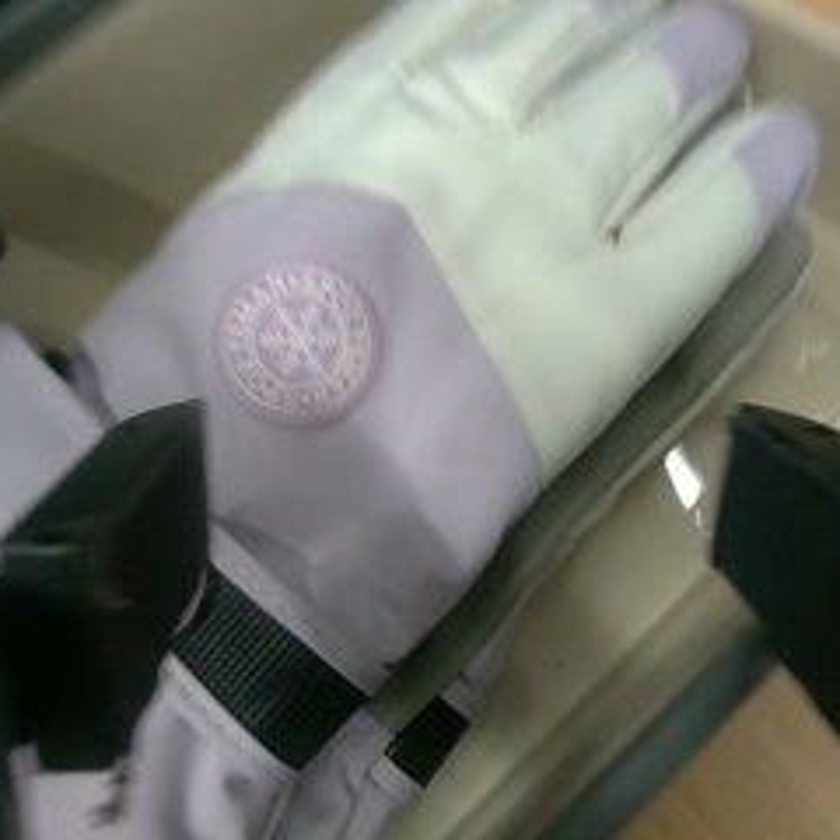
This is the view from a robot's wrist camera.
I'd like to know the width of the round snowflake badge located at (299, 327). It's about 0.028 m across.
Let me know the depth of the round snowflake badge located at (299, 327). 0.136 m, roughly.
